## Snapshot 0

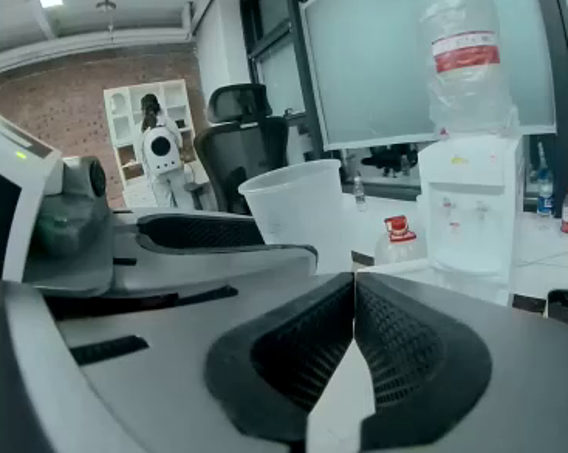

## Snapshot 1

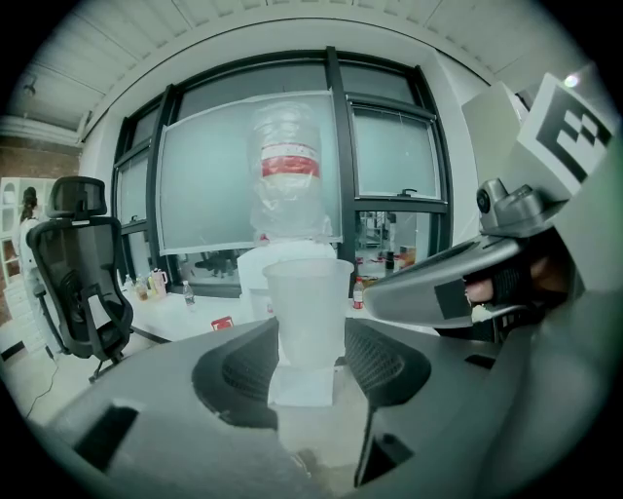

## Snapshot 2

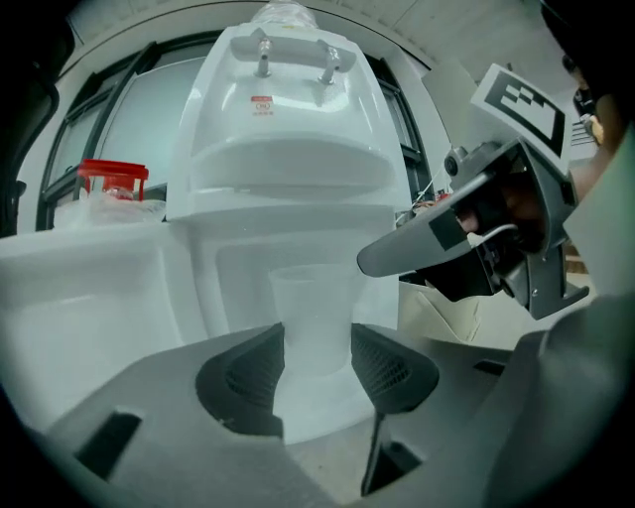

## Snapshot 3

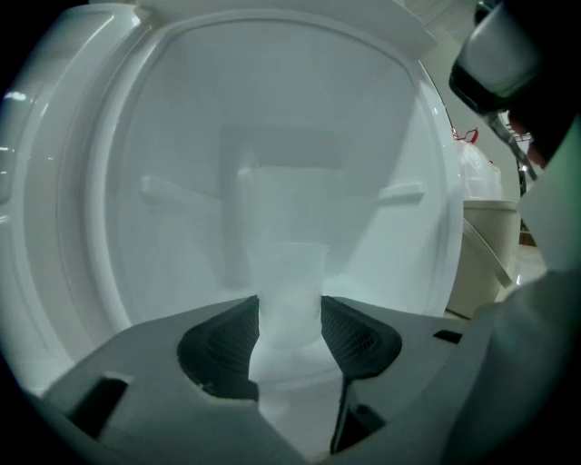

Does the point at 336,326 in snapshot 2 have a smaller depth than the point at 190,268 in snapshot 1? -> Yes
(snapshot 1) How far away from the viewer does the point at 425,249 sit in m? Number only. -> 1.24
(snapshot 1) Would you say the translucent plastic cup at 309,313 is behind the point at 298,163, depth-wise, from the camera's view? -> No
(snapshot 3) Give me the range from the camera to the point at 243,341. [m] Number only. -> 0.07
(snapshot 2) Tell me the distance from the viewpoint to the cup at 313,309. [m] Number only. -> 0.09
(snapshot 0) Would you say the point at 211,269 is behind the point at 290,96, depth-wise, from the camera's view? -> No
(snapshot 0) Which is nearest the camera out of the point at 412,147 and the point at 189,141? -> point at 412,147
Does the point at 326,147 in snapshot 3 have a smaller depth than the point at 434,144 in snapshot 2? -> Yes
